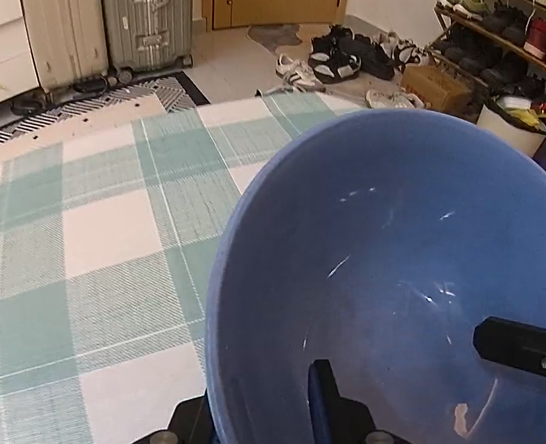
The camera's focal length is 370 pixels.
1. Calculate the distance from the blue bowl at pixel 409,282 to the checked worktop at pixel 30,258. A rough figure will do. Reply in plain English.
About 33 cm apart.
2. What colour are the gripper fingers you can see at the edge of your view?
Black
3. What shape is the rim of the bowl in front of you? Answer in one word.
Round
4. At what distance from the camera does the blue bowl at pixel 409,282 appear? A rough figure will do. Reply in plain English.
19 cm or so.
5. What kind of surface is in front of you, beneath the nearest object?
It is a table covered with a green and white checked cloth.
